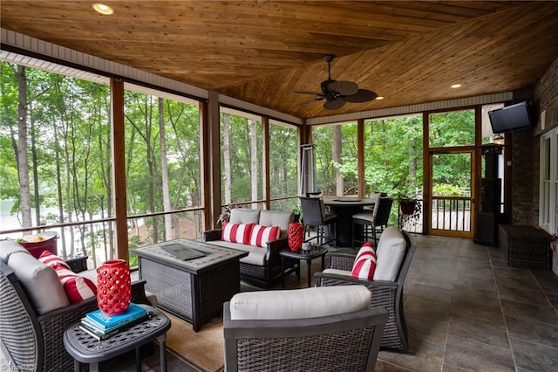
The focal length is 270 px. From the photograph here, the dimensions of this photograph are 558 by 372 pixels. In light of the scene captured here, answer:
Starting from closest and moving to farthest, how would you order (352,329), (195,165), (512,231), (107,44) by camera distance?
(352,329) → (107,44) → (512,231) → (195,165)

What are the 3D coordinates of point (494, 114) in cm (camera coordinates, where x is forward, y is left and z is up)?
(537, -423, 139)

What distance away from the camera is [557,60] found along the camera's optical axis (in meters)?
4.00

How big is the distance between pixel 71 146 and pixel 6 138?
100cm

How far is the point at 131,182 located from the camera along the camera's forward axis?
21.1ft

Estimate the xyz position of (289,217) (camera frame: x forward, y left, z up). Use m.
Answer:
(3.91, -0.16, -0.44)

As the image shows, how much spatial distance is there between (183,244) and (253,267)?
3.03 ft

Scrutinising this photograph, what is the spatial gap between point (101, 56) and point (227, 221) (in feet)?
10.1

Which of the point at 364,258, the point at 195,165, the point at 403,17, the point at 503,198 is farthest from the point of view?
the point at 195,165

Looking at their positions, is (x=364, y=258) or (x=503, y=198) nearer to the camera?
(x=364, y=258)

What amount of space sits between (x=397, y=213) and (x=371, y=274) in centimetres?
603

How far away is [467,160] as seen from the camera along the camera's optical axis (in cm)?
630

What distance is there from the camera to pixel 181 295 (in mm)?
2732

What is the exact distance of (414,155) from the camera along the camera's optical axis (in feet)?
24.5

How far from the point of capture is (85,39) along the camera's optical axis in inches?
127

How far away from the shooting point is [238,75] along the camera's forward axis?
4578 mm

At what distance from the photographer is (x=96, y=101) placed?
5.15 metres

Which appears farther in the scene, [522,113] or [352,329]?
[522,113]

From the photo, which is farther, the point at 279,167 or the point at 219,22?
the point at 279,167

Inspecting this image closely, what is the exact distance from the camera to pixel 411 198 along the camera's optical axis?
6.63 m

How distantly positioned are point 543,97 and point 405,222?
11.7ft

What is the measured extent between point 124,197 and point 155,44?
2.16 meters

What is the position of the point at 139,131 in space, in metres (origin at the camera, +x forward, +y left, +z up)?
(6.84, 3.47, 1.36)
